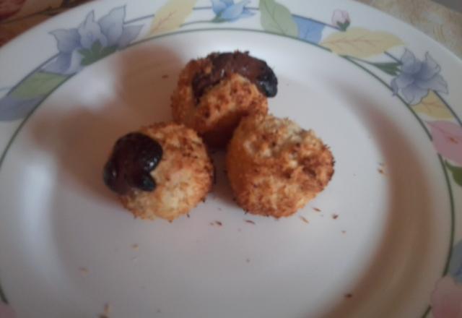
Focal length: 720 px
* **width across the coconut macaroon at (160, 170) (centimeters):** 4.0
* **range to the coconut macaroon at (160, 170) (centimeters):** 26.1
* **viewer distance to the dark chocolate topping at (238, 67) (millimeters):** 285
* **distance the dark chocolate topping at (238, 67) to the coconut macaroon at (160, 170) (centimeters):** 5.5
